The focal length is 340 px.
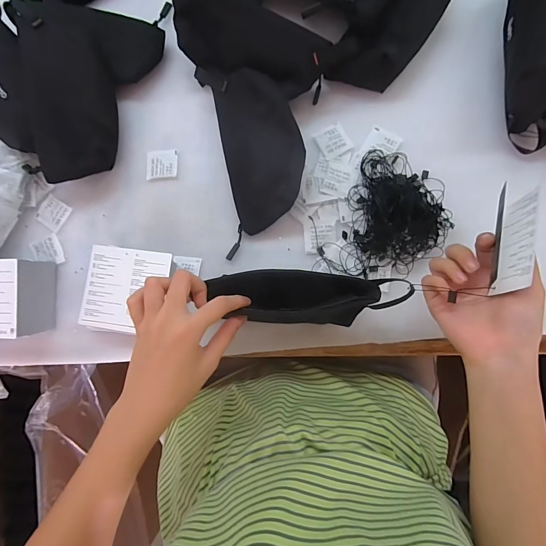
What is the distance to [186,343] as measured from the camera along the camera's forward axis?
286 millimetres

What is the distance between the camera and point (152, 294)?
11.86 inches

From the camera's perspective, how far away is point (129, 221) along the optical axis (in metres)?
0.45

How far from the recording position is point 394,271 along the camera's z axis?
1.332ft

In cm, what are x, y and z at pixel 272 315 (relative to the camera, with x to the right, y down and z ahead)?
(0.0, 4.4, 35.0)

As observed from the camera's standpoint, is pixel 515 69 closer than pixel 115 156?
Yes

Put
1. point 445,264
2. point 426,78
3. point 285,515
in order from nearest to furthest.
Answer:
point 285,515 → point 445,264 → point 426,78

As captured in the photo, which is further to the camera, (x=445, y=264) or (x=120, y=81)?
(x=120, y=81)

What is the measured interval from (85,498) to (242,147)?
377mm

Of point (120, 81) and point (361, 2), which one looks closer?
point (361, 2)

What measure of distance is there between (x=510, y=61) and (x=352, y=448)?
1.450 feet

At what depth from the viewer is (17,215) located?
444mm

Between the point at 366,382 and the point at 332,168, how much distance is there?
27.3cm

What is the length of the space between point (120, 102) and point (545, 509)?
1.982 feet

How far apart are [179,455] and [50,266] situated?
0.29 m

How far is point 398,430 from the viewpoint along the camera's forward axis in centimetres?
35.9

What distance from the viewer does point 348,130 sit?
16.88 inches

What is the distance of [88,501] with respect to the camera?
285 mm

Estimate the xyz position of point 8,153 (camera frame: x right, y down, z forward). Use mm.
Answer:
(-338, -152, 435)

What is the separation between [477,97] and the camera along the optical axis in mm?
409

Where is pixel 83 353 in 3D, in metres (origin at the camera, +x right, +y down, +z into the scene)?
(-0.249, 0.105, 0.447)

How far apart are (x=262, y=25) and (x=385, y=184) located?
23.0cm

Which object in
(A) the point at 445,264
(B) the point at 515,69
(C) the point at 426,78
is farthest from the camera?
(C) the point at 426,78
